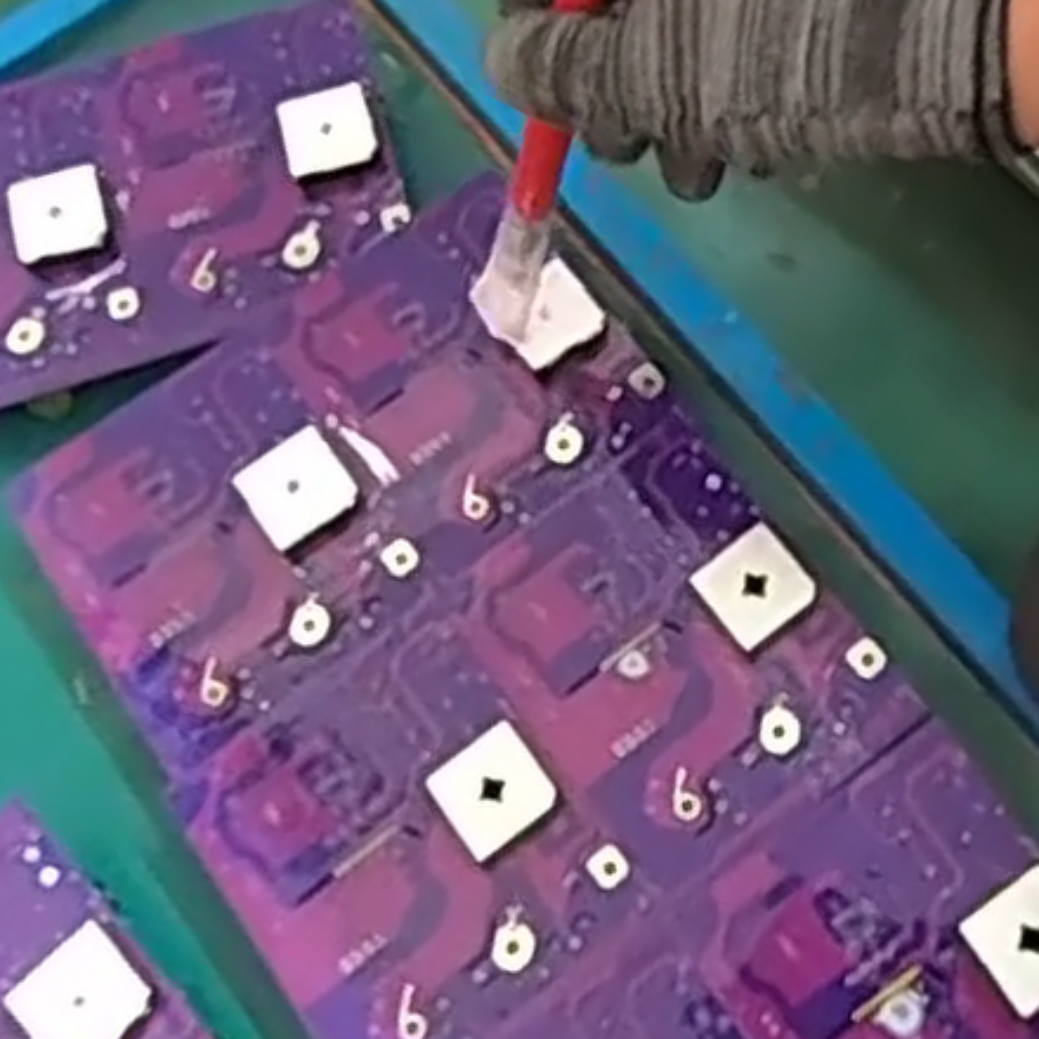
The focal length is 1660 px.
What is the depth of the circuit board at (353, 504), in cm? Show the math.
Opposite edges: (119, 696), (620, 332)
Actual span ≈ 20.4 cm
Span in pixels = √((620 - 119)² + (696 - 332)²) = 619 px
Distance = focal length · actual span / span in pixels = 1660 · 20.4 / 619 = 54.7 cm
